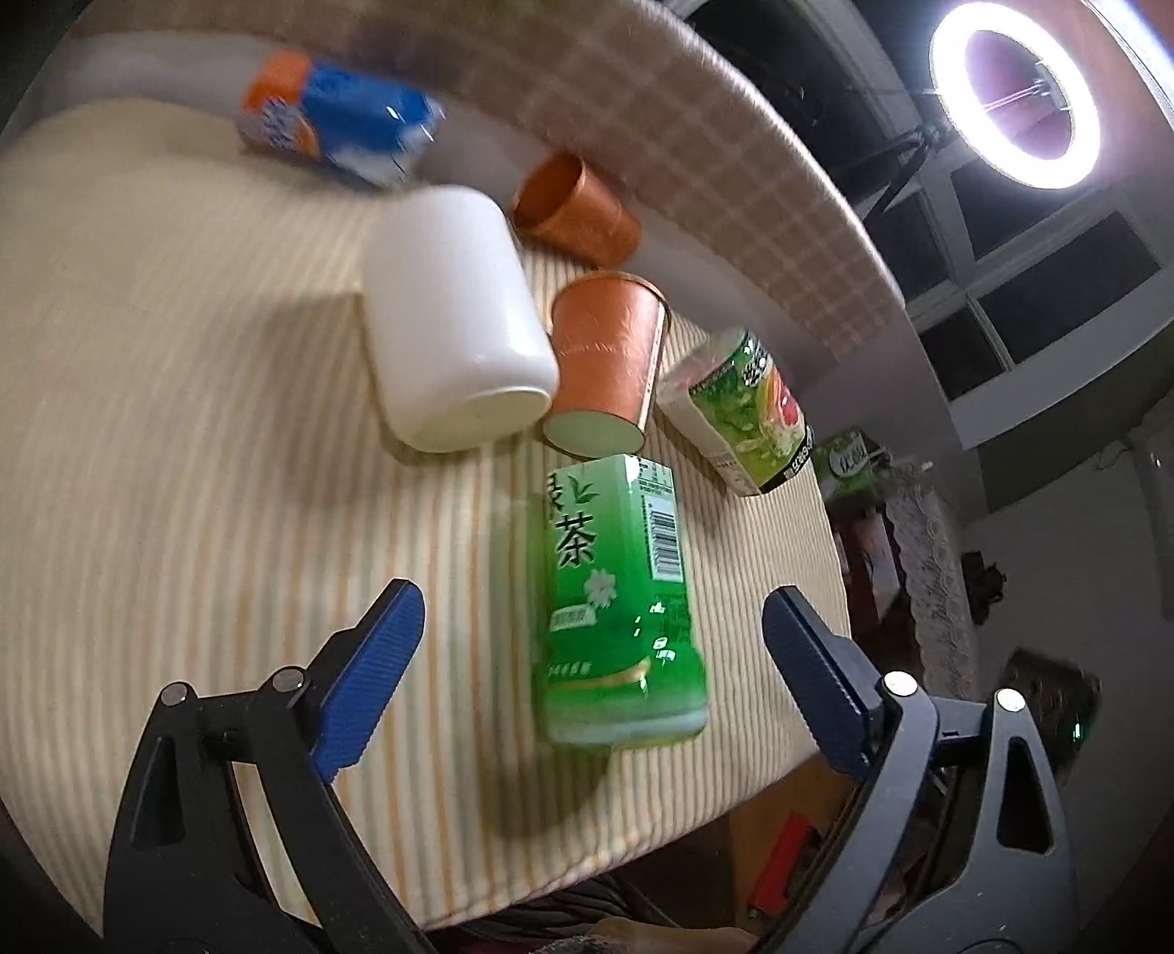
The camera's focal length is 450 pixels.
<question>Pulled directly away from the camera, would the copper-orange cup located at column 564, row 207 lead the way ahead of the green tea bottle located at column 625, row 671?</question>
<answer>Yes</answer>
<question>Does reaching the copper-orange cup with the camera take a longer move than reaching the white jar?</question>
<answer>Yes</answer>
